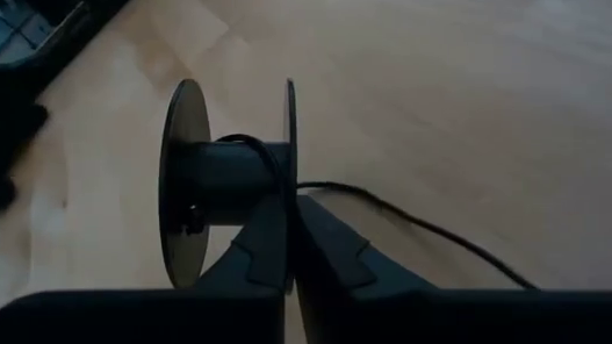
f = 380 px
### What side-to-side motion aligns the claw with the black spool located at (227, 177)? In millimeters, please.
19 mm to the left

